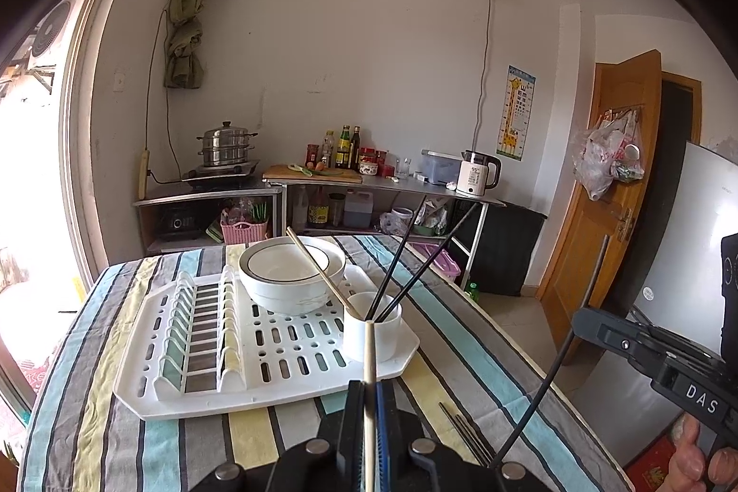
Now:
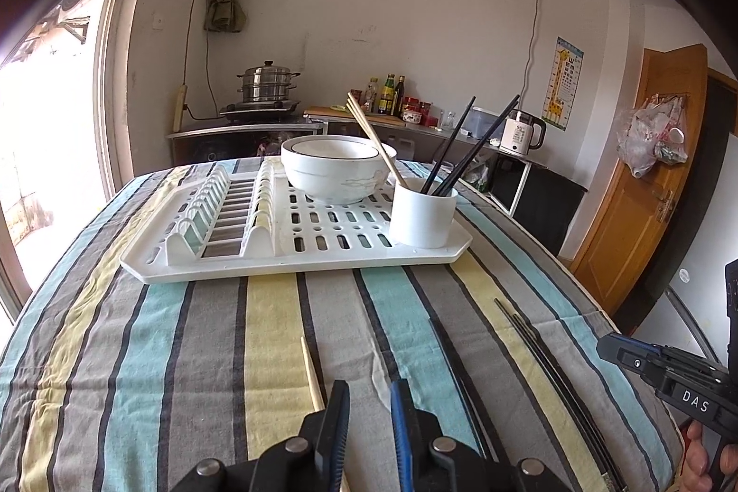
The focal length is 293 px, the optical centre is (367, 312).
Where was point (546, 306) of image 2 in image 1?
[490, 395]
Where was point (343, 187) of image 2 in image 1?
[299, 306]
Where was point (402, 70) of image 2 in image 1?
[357, 120]
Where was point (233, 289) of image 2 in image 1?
[217, 423]
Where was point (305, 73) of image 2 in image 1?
[262, 130]
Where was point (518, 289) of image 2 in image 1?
[462, 384]
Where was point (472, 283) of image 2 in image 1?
[419, 390]
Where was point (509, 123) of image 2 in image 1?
[463, 166]
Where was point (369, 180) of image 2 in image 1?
[321, 296]
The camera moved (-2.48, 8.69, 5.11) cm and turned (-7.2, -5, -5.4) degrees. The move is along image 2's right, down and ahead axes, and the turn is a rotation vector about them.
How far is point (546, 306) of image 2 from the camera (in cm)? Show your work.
In image 1: (490, 395)
Lens distortion: too large to triangulate
Depth by eye ≈ 28.7 cm
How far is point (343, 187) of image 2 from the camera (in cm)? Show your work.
In image 1: (299, 306)
Lens distortion: too large to triangulate
Depth by eye ≈ 32.7 cm
